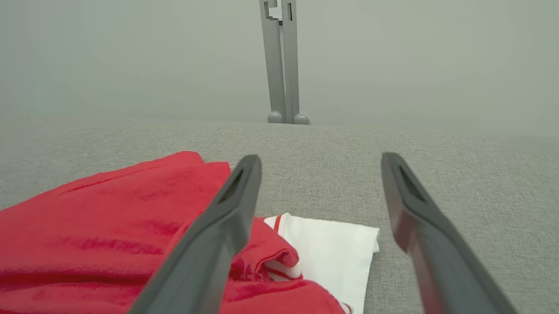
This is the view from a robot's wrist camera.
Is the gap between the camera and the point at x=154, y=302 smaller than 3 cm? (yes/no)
No.
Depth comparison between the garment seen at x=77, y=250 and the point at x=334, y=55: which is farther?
point at x=334, y=55
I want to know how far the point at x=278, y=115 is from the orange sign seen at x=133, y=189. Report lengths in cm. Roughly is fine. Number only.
No orange sign visible.
